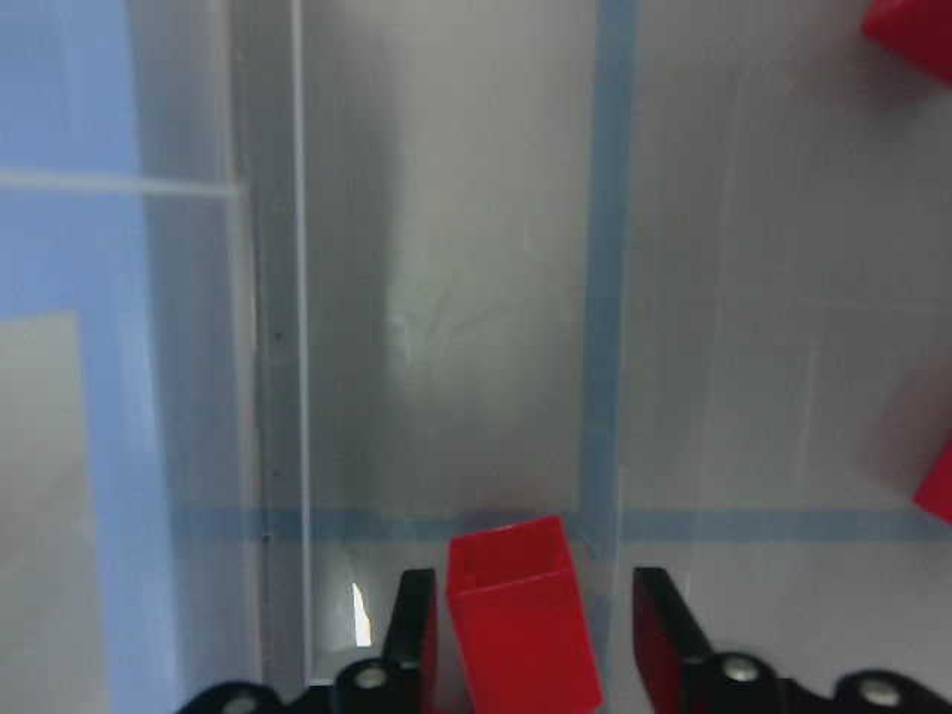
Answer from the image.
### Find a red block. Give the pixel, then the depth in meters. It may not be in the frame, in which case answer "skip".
column 521, row 616, 0.163 m

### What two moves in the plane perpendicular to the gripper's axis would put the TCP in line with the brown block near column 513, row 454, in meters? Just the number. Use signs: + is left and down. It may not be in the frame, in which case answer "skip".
skip

